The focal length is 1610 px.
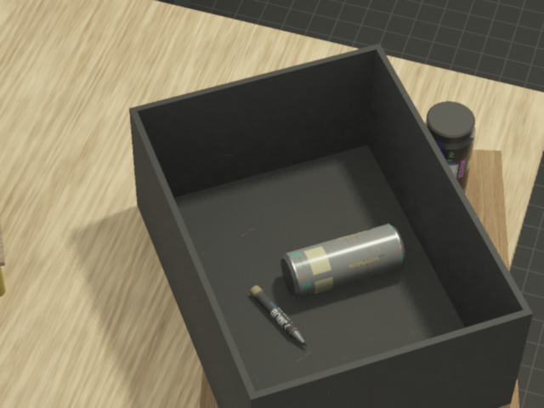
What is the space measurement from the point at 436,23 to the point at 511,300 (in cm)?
156.4

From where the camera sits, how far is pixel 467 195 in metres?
1.930

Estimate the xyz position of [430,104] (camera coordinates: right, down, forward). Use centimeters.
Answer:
(19.9, -12.5, 202.3)

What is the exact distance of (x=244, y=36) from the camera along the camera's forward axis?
2.094m

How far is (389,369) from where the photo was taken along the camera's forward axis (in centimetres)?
159.9

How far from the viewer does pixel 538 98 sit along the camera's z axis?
6.668ft

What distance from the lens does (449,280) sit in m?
1.815

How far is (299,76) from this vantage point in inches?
72.13

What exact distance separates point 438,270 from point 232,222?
24.8 cm

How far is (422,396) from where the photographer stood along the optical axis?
65.57 inches

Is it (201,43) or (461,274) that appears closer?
(461,274)

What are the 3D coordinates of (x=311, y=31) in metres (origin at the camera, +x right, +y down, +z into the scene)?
(0.076, -0.333, 3.121)

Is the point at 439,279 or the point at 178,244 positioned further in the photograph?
the point at 439,279

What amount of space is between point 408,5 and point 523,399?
0.914 metres

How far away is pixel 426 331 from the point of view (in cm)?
180.3

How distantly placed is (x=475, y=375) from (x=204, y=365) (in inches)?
11.69

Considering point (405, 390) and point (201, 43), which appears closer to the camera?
point (405, 390)
